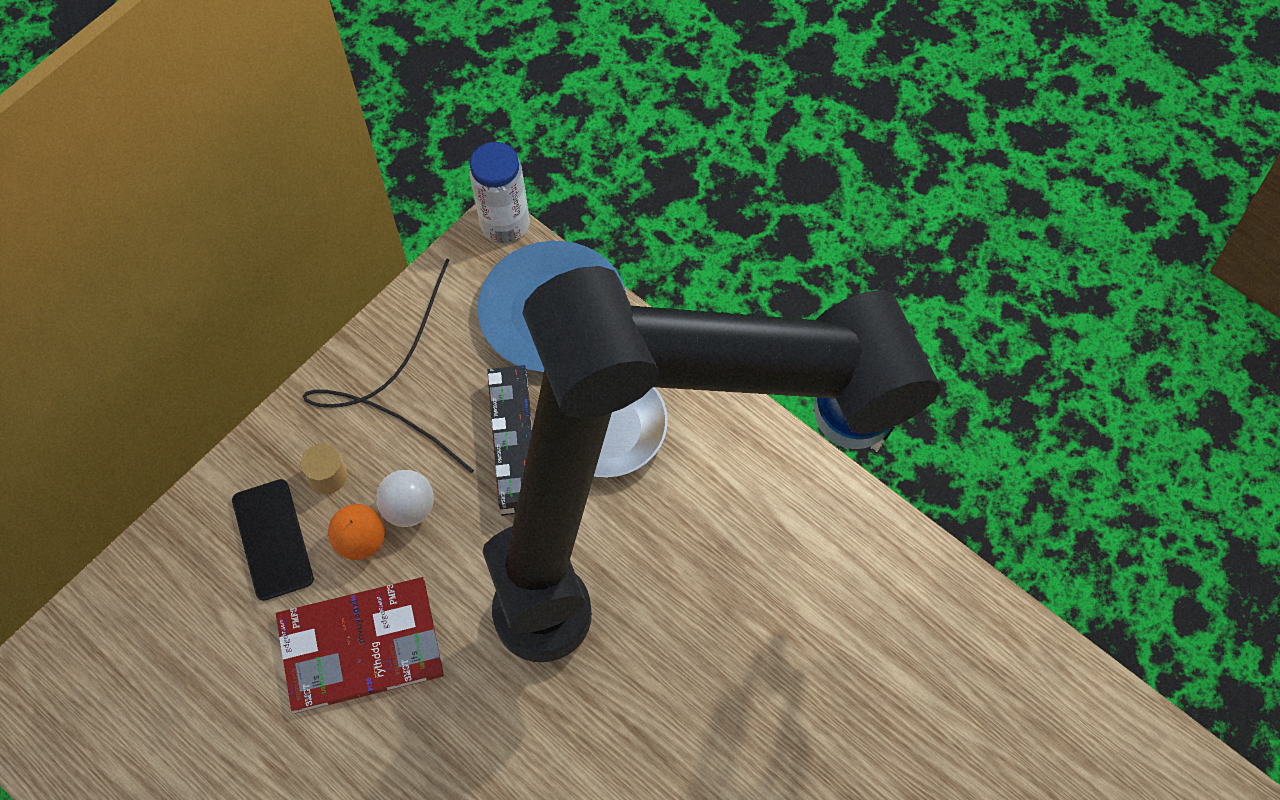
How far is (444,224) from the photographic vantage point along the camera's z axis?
9.645 ft

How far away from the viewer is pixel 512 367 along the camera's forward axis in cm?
201.3

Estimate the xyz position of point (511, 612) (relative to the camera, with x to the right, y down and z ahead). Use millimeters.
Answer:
(-138, 229, 1746)

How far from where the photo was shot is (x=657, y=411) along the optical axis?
2005 millimetres

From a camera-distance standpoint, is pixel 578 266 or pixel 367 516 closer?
pixel 367 516

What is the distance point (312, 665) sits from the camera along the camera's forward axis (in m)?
1.881

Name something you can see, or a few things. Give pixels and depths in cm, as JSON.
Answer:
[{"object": "cylinder", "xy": [323, 468], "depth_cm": 195.3}]

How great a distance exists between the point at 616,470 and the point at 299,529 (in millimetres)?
389

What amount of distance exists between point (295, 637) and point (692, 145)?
56.13 inches

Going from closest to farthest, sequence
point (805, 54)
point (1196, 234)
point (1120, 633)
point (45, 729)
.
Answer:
point (45, 729) < point (1120, 633) < point (1196, 234) < point (805, 54)

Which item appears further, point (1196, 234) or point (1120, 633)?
point (1196, 234)

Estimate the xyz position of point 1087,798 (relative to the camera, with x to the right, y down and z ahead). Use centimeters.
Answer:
(49.9, 44.4, 180.9)

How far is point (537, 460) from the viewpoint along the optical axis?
4.920 ft

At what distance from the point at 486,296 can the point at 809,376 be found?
781 millimetres

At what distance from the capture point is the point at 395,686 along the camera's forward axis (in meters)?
1.873

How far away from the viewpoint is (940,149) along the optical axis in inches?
117.59

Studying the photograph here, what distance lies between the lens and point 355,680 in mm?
1872

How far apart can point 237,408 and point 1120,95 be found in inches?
67.03
